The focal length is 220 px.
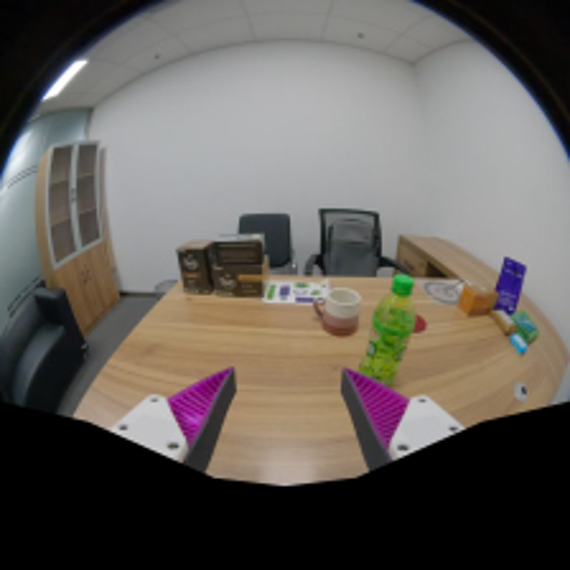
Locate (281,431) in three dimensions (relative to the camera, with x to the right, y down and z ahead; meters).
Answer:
(-0.008, 0.216, 0.273)

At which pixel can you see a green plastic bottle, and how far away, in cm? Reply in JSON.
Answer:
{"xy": [393, 329], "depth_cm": 27.3}

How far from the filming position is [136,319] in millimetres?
1752

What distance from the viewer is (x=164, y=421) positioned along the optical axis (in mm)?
67

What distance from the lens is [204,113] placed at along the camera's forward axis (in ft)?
4.44

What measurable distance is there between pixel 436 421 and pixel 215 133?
200.6 cm

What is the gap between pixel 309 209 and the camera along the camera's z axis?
172.4 centimetres

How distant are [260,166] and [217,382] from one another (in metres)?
1.77

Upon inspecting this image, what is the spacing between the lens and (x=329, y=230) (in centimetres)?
132.3

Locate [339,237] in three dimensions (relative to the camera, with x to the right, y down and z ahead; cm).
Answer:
(32.0, -27.5, 129.1)

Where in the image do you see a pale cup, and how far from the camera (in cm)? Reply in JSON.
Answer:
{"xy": [342, 311], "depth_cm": 44.9}

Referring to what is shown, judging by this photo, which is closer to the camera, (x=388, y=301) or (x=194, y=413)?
(x=194, y=413)

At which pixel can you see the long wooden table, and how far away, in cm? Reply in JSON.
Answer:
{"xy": [268, 357], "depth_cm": 41.9}

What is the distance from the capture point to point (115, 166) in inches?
59.15

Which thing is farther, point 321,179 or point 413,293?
point 321,179

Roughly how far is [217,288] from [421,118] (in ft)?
7.13

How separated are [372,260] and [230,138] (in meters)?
1.44

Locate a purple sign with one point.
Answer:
(510, 281)

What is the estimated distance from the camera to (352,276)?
1.28 metres

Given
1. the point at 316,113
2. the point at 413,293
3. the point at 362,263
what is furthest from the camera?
the point at 316,113

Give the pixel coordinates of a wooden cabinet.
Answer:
[77, 225]

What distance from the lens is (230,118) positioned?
54.83 inches
